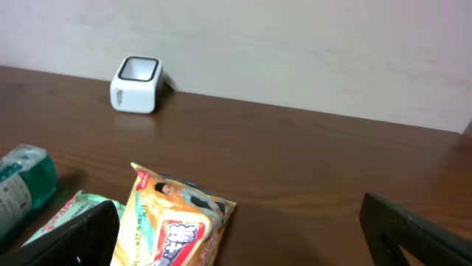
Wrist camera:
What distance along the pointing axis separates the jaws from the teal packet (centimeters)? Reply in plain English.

Counting only the direction the gripper points, the teal packet is ahead of the jaw tips by 11.8cm.

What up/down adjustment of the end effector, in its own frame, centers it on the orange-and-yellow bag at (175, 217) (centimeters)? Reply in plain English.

The gripper's vertical error to the orange-and-yellow bag at (175, 217), expressed in its own frame, is 8.8cm down.

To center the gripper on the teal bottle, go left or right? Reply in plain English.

To grasp the teal bottle, the jaws have to slide left.

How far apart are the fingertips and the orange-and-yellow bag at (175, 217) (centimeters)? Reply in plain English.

Measured at the fingertips, my distance to the orange-and-yellow bag is 13.7cm.

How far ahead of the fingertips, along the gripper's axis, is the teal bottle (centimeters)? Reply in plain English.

The approach depth from the fingertips to the teal bottle is about 12.8cm.

